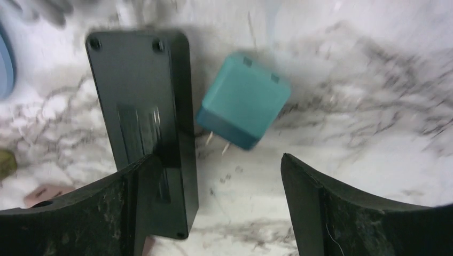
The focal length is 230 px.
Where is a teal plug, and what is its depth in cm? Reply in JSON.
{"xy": [247, 95], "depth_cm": 12.6}
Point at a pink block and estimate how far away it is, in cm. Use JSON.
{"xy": [47, 191], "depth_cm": 24.0}
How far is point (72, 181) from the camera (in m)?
0.229
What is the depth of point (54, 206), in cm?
6.8
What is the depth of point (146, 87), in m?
0.129
